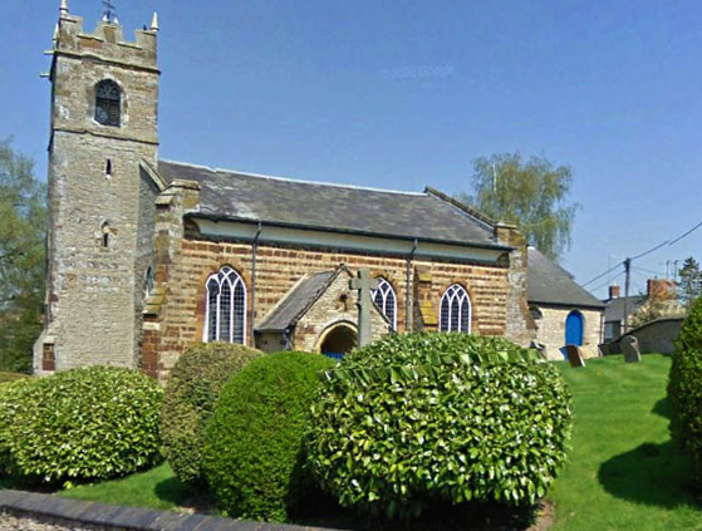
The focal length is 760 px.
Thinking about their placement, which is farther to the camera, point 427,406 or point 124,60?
point 124,60

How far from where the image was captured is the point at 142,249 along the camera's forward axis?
89.3ft

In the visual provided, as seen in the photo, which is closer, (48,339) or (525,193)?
(48,339)

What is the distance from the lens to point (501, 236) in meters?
29.0

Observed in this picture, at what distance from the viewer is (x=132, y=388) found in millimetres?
13477

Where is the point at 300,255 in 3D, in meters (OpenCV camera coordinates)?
(-1.67, -0.33, 25.38)

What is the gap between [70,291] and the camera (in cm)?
2669

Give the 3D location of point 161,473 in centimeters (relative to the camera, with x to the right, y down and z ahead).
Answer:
(-325, 357, 1304)

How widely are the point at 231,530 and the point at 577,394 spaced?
28.1 feet

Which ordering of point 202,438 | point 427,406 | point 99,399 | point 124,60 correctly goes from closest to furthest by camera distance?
point 427,406 → point 202,438 → point 99,399 → point 124,60

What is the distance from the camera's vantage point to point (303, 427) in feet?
31.0

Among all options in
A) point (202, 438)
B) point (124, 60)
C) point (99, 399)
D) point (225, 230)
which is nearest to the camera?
point (202, 438)

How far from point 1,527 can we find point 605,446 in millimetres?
8827

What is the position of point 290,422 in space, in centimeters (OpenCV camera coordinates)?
(-75, 196, 946)

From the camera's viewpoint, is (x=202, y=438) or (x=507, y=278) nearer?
(x=202, y=438)

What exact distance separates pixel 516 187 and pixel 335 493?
4348 cm

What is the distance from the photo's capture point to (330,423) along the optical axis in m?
8.49

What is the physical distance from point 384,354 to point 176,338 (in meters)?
14.9

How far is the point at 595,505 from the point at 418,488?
224cm

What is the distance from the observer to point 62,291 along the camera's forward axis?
26.5 m

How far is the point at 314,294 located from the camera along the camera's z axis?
2287 centimetres

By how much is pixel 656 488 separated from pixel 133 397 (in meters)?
8.63

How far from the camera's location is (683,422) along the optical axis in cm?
789
